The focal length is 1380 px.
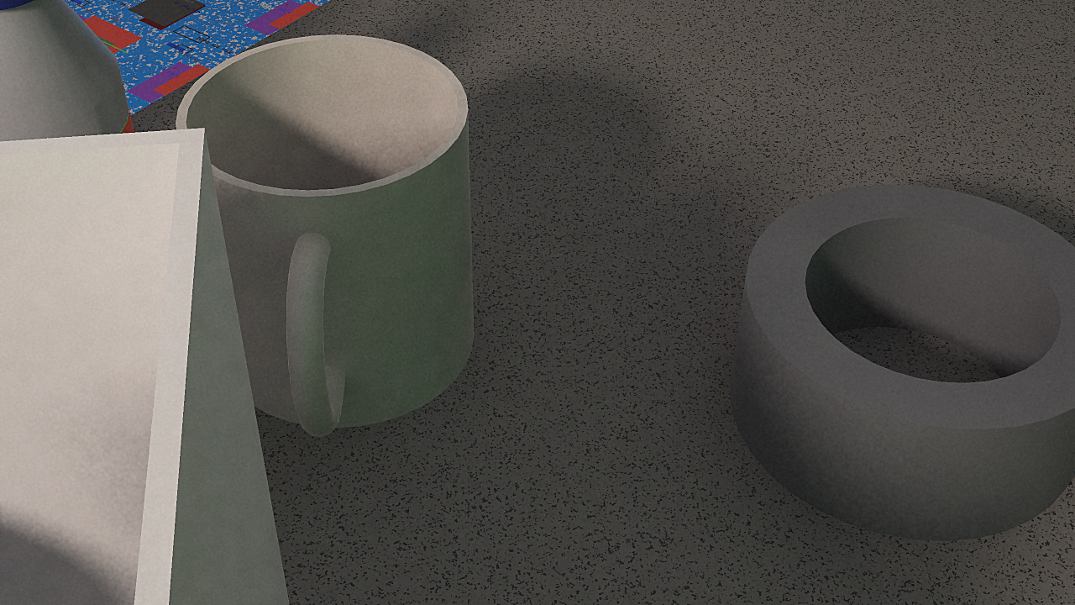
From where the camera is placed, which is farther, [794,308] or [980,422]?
[794,308]

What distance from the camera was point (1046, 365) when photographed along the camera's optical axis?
0.396 metres

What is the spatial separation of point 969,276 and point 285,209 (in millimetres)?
224

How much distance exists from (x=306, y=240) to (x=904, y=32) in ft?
1.161

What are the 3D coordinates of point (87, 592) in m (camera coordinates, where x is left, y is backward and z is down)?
(0.111, -0.340, 0.072)

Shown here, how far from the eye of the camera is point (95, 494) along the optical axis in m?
0.317

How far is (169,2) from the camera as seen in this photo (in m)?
1.979

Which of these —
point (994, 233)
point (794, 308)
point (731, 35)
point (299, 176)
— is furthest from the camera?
point (731, 35)

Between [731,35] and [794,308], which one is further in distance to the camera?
[731,35]

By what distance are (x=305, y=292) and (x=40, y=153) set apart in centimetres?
12.2

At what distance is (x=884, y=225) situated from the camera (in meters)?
0.448

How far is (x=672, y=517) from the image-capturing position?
414mm

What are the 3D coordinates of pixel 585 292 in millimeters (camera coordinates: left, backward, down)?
(-17, -490, -3)

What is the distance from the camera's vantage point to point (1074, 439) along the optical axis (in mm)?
398

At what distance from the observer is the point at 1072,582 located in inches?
15.64

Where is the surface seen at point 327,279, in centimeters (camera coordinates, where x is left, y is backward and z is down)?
(6.1, -39.9, -0.7)

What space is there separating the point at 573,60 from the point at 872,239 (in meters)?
0.202

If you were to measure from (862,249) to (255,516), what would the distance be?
23.8 cm

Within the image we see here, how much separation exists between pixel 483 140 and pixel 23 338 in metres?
0.298

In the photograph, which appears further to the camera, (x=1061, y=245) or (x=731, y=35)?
(x=731, y=35)

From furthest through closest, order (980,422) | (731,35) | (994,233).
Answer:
1. (731,35)
2. (994,233)
3. (980,422)

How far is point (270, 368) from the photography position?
1.404 feet

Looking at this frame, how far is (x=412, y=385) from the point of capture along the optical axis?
439mm
